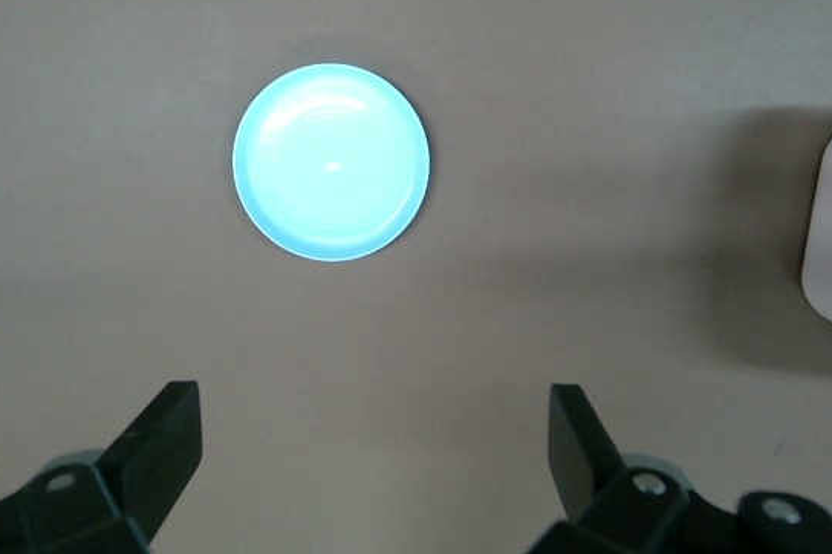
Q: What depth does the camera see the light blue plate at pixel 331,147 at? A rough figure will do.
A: About 57 centimetres.
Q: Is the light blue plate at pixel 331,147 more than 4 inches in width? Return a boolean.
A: True
